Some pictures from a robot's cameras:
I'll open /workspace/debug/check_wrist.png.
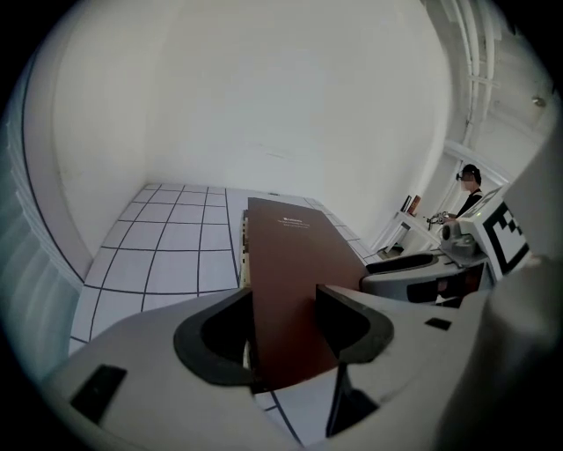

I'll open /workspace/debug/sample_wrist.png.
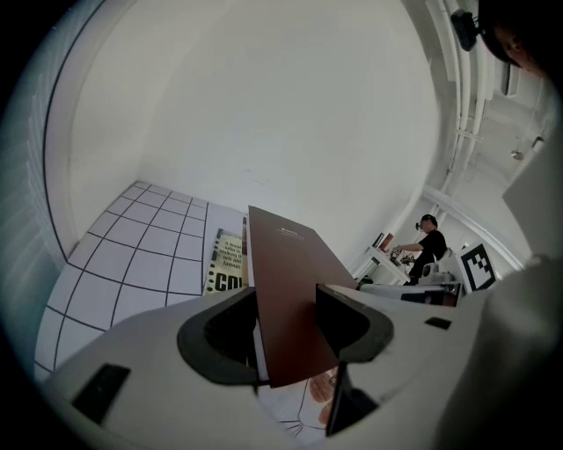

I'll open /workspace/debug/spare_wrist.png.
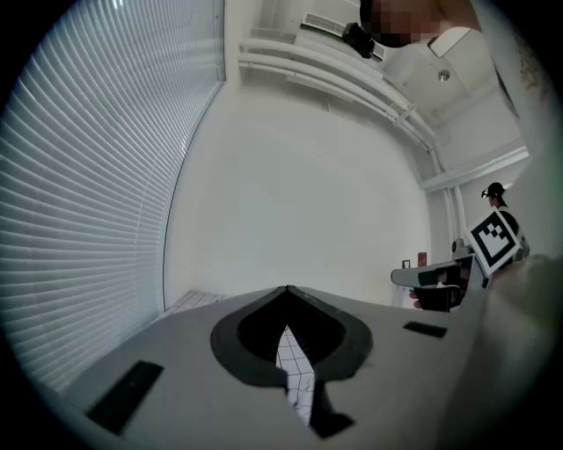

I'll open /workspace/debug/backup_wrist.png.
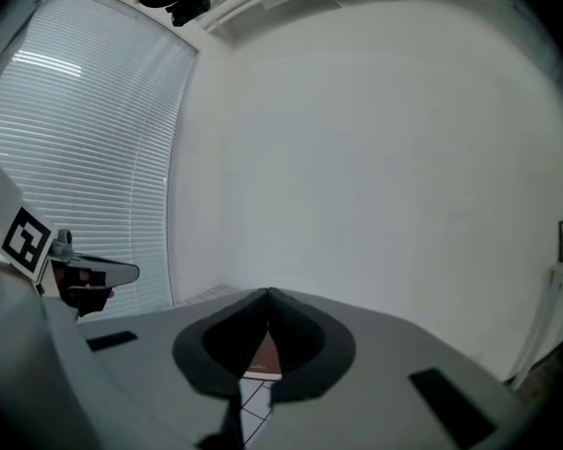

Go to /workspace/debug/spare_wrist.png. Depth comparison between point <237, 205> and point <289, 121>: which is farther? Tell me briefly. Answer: Point <289, 121> is the more distant one.
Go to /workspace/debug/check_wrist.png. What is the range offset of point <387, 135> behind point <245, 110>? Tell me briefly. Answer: Point <387, 135> sits 22.6 cm further back.
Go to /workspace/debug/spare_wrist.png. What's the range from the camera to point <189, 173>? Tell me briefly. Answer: It's roughly 65.0 cm from the lens.
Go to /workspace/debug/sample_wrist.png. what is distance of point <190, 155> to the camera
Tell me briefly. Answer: Somewhere near 30.2 cm.
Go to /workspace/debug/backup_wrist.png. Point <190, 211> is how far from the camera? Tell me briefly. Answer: Around 65.9 cm.
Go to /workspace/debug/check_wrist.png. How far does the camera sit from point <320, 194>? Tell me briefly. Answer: Around 55.7 cm.
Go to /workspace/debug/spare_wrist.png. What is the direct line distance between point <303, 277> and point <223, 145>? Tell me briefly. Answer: Estimated: 118.7 cm.
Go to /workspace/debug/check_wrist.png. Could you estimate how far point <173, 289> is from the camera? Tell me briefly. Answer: Depth: 12.0 cm.
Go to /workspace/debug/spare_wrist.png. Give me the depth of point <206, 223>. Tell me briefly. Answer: Looks like 82.8 cm.
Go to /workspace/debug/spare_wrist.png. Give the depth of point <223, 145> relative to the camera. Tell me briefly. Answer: Looks like 91.7 cm.
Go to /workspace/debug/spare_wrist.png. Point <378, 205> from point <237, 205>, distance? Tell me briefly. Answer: They're about 126.2 cm apart.
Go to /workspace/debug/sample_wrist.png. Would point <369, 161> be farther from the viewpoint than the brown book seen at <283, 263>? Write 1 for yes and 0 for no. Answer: 1
